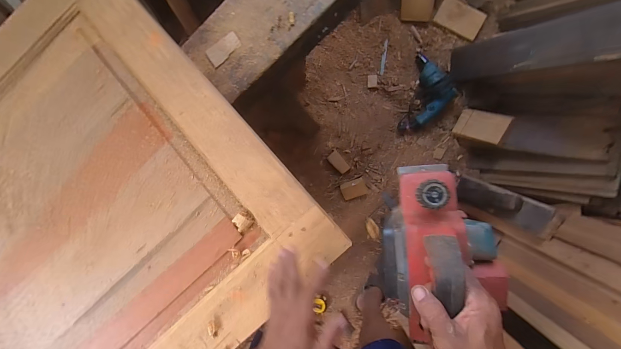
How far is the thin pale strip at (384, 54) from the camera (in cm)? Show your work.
Endpoints: (386, 38), (381, 75)
True size ≈ 15.0 cm
Size in pixels = √((386 − 381)² + (75 − 38)²) = 37 px
Focal length ≈ 280 px
Depth = focal length × true size / size in pixels = 280 × 15.0 / 37 = 113.5 cm
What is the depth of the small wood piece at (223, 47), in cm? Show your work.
Endpoints: (209, 61), (238, 37)
True size ≈ 8.1 cm
Size in pixels = √((238 − 209)² + (61 − 37)²) = 38 px
Depth = focal length × true size / size in pixels = 280 × 8.1 / 38 = 59.7 cm
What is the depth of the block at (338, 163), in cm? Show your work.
Endpoints: (330, 153), (347, 172)
True size ≈ 10.4 cm
Size in pixels = √((347 − 330)² + (172 − 153)²) = 25 px
Depth = focal length × true size / size in pixels = 280 × 10.4 / 25 = 116.5 cm
